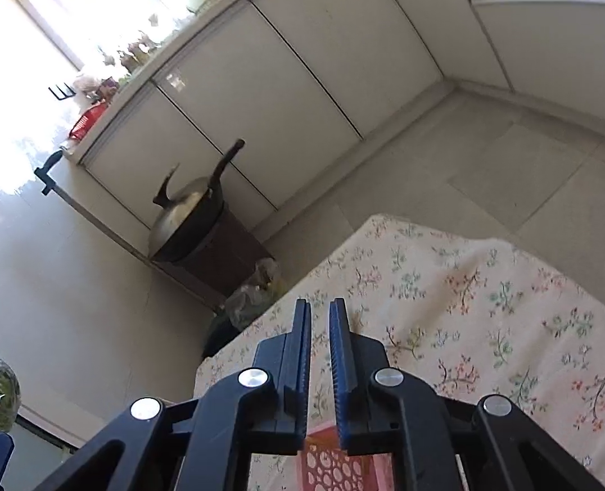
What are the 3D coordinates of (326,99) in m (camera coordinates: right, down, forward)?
(0.081, -0.501, 1.113)

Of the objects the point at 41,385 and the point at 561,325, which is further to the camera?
the point at 41,385

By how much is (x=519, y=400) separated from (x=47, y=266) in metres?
0.946

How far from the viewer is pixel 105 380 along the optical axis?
0.652m

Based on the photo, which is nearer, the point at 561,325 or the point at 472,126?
the point at 561,325

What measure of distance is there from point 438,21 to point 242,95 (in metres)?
0.684

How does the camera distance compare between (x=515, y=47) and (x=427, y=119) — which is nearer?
(x=515, y=47)

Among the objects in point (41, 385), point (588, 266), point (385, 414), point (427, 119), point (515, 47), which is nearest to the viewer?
point (385, 414)

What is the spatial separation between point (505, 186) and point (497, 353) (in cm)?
61.1

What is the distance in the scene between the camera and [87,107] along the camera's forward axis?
4.304ft

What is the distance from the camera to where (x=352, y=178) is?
1.276m

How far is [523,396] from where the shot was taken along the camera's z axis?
0.249 m

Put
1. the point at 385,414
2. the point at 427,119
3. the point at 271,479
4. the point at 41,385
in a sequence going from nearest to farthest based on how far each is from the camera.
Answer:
the point at 385,414 → the point at 271,479 → the point at 41,385 → the point at 427,119

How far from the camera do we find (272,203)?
1284 millimetres

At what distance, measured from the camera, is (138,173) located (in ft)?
3.641

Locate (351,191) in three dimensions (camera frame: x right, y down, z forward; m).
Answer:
(0.176, -0.192, 1.226)

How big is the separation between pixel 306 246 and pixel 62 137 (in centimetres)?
101.8

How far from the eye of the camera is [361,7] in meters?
0.951

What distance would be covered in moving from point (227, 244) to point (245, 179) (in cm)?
29.2

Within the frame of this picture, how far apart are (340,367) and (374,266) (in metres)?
0.418

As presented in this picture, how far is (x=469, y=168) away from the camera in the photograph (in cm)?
88.4

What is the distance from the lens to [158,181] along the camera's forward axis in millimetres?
1141

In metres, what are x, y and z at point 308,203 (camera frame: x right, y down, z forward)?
(0.022, -0.160, 1.317)
